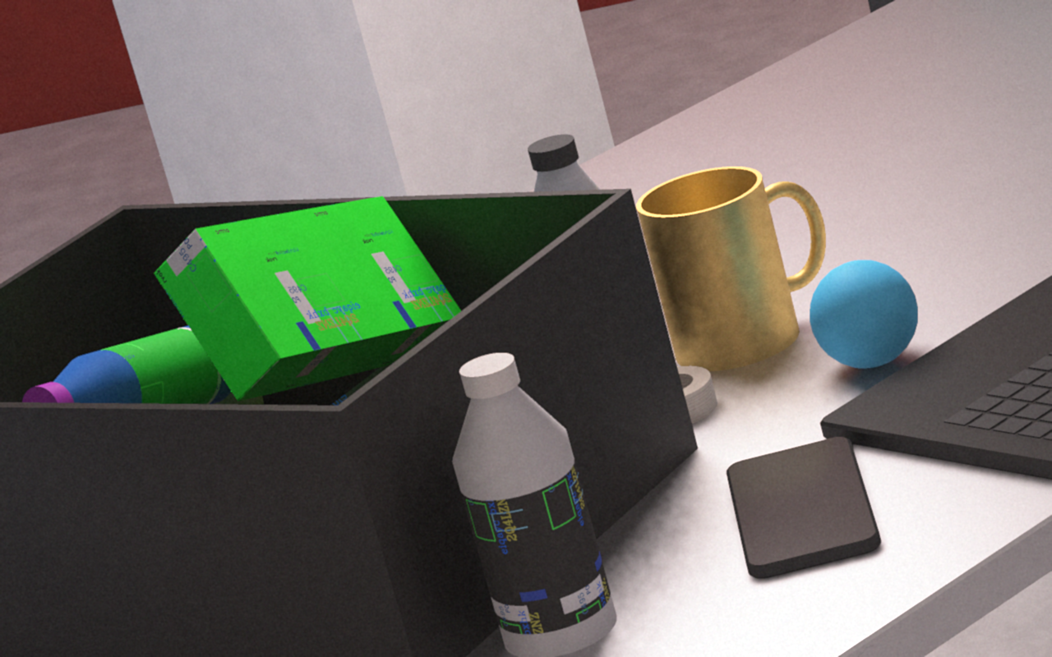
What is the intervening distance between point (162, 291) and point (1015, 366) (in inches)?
22.56

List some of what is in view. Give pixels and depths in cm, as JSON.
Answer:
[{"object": "phone", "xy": [801, 507], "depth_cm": 201.6}, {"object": "bottle", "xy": [529, 517], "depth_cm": 190.8}]

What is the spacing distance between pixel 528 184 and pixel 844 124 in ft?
4.21

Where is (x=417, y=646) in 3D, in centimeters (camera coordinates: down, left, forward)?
(17.2, 5.9, 193.0)

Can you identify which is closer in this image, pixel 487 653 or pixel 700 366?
pixel 487 653

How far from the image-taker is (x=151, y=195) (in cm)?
539.8

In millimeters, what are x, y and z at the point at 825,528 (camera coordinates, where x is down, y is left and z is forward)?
(111, -166, 1982)

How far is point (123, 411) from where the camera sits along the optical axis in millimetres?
1968

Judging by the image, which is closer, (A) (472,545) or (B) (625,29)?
(A) (472,545)

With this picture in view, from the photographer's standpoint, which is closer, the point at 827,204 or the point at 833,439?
the point at 833,439

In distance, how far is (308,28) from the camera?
3.83 metres

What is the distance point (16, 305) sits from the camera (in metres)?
2.24

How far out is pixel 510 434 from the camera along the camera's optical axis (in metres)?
1.90

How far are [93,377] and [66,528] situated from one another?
104mm

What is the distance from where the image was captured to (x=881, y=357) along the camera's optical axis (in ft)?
7.16

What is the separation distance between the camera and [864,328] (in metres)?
2.17

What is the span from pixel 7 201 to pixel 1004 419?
3687 mm

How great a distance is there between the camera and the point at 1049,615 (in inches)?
132.02
